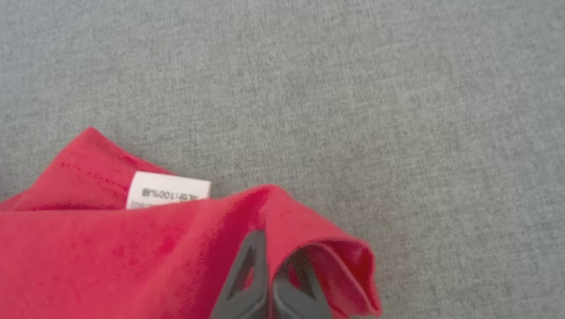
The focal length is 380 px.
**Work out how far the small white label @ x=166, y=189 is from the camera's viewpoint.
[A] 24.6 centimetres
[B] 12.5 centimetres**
B

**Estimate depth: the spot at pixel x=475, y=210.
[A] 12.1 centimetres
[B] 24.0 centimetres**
A

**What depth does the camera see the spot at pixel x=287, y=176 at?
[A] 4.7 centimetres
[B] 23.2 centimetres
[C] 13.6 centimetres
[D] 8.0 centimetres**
C

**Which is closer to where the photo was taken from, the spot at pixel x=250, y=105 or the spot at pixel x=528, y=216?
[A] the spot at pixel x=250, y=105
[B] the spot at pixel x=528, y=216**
B

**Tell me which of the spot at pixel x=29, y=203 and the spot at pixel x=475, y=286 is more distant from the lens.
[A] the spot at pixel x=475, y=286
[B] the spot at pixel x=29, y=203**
B

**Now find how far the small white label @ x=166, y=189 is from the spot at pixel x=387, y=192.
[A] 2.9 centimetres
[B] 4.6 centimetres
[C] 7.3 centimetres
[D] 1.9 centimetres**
C

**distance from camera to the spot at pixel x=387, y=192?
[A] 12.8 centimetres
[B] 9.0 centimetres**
A

